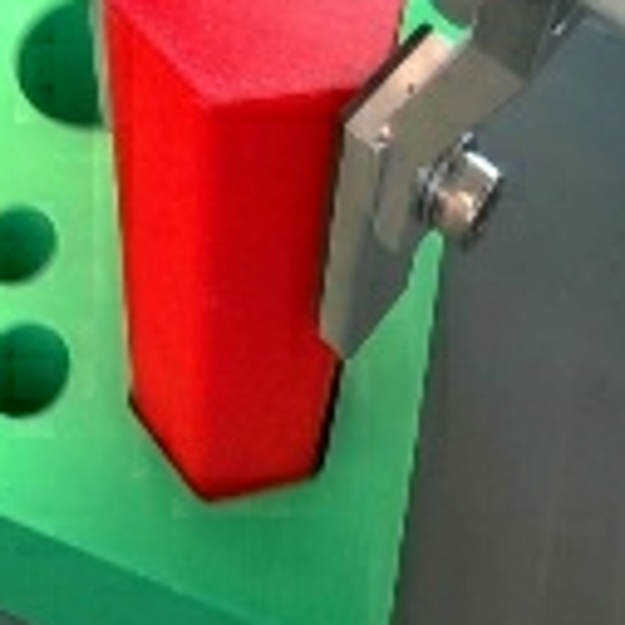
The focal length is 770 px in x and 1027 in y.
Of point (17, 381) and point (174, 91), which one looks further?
point (17, 381)

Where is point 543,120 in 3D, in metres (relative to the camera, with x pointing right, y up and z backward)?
(0.089, 0.056, -0.321)

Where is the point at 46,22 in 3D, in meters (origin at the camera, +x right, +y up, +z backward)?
(-0.084, 0.070, -0.238)

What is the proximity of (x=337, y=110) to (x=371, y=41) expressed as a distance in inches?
0.39

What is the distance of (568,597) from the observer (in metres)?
0.220

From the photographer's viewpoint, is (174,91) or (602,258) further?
(602,258)

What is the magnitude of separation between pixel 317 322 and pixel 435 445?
110 mm

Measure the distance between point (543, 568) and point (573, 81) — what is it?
17.3cm

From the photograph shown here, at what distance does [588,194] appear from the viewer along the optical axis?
30.3cm

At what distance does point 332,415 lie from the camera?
174 millimetres

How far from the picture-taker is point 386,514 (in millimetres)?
167

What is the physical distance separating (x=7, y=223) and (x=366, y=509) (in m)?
0.109

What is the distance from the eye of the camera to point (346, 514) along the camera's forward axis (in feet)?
0.538

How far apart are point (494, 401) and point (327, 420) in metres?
0.102

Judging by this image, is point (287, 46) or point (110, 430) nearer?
point (287, 46)

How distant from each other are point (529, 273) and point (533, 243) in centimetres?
1.2

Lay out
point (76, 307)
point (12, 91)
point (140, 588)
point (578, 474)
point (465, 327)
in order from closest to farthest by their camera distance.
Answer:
point (140, 588) < point (76, 307) < point (12, 91) < point (578, 474) < point (465, 327)

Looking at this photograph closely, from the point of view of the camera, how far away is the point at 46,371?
18.7cm

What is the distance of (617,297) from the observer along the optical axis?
27.9 cm

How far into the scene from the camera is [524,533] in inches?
8.97

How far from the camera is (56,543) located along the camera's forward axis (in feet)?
0.502

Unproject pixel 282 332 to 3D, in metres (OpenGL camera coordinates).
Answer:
(-0.005, -0.003, -0.136)

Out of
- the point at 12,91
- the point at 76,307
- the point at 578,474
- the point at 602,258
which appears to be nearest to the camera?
the point at 76,307
